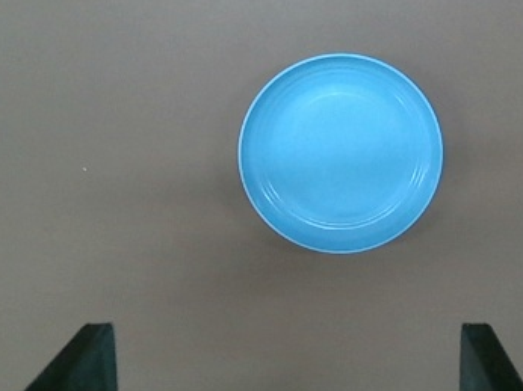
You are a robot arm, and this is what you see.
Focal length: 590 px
(1) how wide would u say the blue plate at column 340, row 145 is
Use inches. Format: JSON
Solution: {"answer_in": 7.7}
